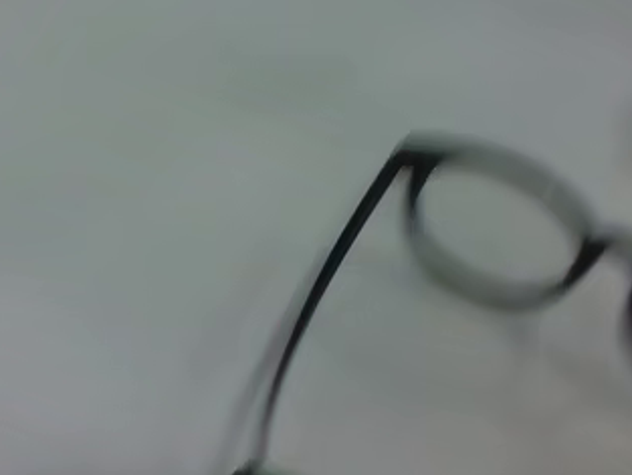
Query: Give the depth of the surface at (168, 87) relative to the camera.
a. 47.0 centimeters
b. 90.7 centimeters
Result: a.
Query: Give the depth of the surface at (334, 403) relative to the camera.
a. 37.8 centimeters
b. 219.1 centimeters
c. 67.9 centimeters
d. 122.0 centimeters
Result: a.
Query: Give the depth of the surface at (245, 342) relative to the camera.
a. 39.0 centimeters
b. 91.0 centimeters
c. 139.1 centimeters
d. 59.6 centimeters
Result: a.
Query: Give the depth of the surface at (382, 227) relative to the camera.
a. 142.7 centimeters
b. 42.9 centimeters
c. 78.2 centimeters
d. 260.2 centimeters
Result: b.
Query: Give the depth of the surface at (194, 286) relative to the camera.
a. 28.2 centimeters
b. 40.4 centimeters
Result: b.
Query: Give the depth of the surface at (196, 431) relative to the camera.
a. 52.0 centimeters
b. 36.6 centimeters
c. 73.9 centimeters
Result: b.
